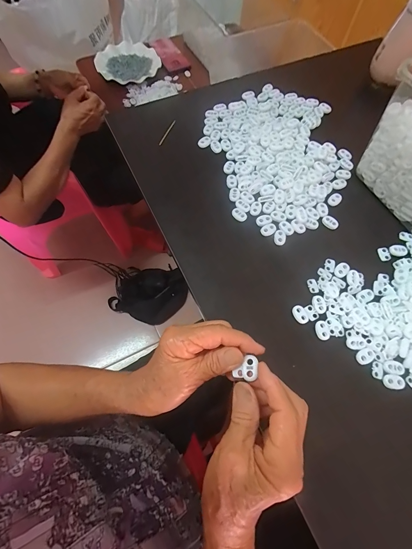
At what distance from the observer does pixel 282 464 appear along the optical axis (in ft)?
0.632

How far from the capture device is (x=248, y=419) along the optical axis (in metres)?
0.223

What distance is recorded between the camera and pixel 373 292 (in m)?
0.342

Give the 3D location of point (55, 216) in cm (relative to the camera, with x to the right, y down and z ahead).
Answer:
(-47.4, -18.4, 86.0)

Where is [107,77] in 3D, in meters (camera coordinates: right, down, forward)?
(-0.290, -0.582, 0.805)

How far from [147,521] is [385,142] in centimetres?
50.9

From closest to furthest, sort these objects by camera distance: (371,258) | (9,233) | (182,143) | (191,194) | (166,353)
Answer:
(166,353)
(371,258)
(182,143)
(191,194)
(9,233)

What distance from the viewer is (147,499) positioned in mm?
282

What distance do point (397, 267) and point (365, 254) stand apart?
0.041 metres

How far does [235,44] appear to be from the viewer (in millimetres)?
692

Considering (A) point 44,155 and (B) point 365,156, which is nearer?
(B) point 365,156

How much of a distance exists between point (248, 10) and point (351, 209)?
92.1 cm

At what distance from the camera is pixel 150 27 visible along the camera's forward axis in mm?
1068

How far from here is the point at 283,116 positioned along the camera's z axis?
0.454 meters

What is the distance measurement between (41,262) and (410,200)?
1187 mm

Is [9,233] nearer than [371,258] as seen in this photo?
No

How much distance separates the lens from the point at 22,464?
0.227 m

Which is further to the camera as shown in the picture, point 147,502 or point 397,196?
point 397,196

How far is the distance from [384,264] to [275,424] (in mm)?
272

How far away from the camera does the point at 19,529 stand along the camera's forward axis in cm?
18.7

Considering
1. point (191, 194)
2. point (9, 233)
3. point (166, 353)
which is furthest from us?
point (9, 233)

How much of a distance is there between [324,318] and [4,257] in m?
2.187

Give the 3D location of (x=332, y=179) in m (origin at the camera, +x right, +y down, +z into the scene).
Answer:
(0.188, -0.141, 0.405)
